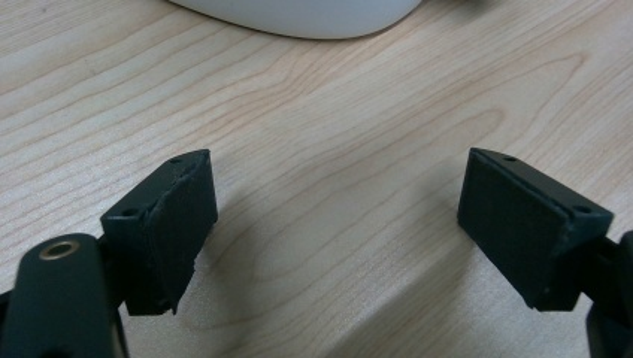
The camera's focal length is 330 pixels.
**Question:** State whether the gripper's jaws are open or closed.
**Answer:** open

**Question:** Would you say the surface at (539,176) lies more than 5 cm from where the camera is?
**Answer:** yes

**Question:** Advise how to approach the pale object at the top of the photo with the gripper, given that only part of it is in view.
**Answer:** Move the camera to see the whole object before choosing where to grip it, since its smooth, curved surface could slip.

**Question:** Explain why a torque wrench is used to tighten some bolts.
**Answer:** It lets you tighten a bolt to a set torque, so it is neither too loose nor overtightened.

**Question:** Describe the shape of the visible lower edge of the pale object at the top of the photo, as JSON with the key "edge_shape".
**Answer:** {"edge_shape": "curved"}

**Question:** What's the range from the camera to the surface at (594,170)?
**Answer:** ~11.1 cm

